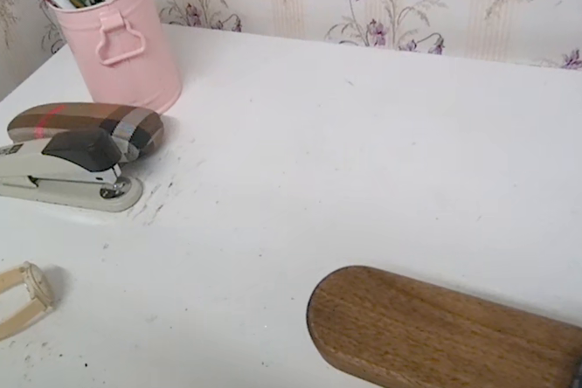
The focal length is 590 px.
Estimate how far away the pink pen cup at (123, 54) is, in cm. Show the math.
Real size ≈ 8.5 cm
Edge pixels: (80, 69), (167, 39)
Apparent size = sqrt((167 - 80)^2 + (69 - 39)^2) = 92 px
Depth = focal length * real size / apparent size = 590 * 8.5 / 92 = 54.5 cm
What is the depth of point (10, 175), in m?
0.538
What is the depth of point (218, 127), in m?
0.555
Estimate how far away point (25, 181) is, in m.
0.534
